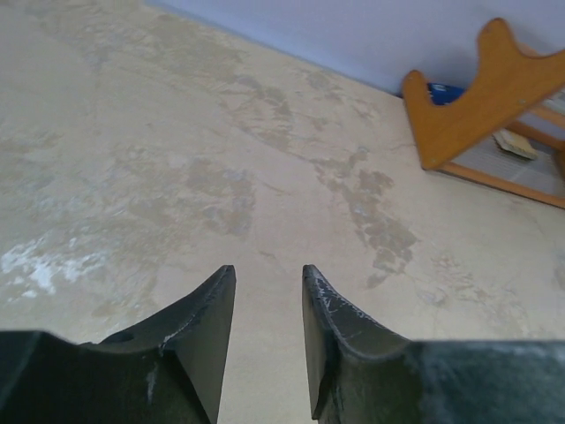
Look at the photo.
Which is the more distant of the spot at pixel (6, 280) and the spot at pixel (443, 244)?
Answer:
the spot at pixel (443, 244)
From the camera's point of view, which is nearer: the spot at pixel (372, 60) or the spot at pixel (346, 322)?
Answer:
the spot at pixel (346, 322)
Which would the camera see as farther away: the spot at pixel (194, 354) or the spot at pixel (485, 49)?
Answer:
the spot at pixel (485, 49)
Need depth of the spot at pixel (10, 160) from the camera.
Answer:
about 27.9 centimeters
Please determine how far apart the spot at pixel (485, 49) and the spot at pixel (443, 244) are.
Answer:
about 26.8 centimeters
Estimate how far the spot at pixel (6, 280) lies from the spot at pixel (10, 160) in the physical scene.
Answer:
about 10.1 centimeters
